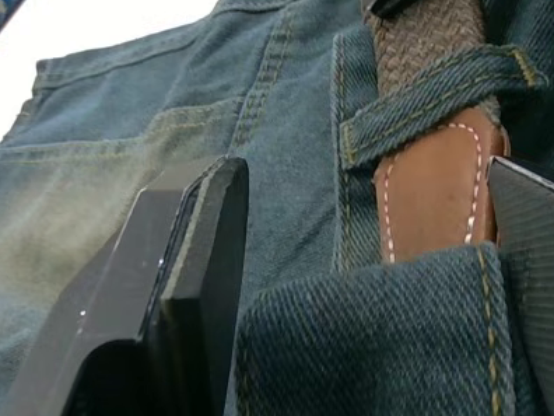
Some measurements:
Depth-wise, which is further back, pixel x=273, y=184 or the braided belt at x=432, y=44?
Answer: Pixel x=273, y=184
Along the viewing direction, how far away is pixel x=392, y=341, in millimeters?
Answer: About 79 millimeters
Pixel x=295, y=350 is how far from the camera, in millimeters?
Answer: About 82 millimeters
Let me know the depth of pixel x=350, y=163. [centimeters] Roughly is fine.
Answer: About 15 centimeters
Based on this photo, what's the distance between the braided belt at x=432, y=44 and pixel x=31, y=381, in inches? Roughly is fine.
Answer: About 5 inches
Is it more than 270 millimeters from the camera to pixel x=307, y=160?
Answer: No
